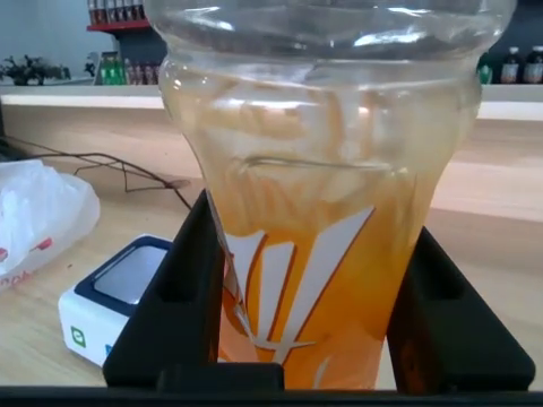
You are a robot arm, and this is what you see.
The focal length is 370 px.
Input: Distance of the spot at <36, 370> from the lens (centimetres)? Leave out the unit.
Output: 31.0
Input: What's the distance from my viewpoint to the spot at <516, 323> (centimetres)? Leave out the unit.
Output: 33.1
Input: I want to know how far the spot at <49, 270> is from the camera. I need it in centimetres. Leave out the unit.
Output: 44.9
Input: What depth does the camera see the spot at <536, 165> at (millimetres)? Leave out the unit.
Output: 437
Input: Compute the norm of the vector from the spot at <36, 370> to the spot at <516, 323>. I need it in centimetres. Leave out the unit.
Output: 42.1
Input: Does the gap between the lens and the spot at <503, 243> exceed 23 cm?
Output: Yes.
